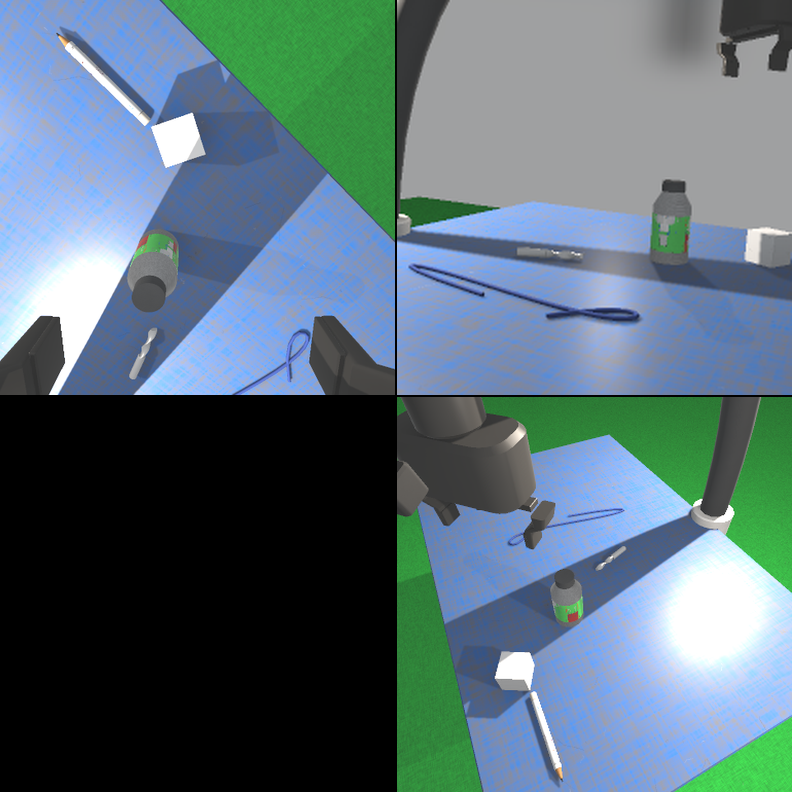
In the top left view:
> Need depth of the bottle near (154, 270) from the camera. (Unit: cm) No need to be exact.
Approximately 28 centimeters.
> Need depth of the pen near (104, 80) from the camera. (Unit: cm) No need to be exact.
Approximately 30 centimeters.
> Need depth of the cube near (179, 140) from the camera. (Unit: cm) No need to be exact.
Approximately 29 centimeters.
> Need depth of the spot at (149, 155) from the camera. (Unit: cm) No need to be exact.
Approximately 33 centimeters.
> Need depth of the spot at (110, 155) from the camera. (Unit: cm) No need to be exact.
Approximately 33 centimeters.
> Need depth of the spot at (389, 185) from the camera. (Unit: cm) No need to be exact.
Approximately 128 centimeters.
